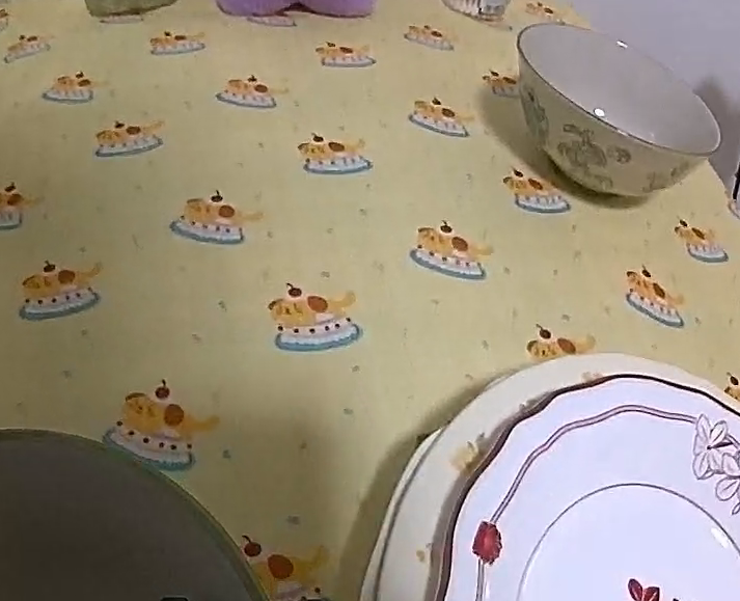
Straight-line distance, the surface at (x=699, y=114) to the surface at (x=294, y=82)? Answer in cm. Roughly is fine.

25 cm

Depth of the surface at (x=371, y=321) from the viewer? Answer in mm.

277 mm

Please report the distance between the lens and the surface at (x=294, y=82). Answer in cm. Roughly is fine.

39 cm

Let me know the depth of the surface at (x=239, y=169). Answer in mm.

330 mm

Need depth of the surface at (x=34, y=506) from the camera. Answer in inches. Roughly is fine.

5 in

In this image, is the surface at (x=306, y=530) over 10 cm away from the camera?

Yes

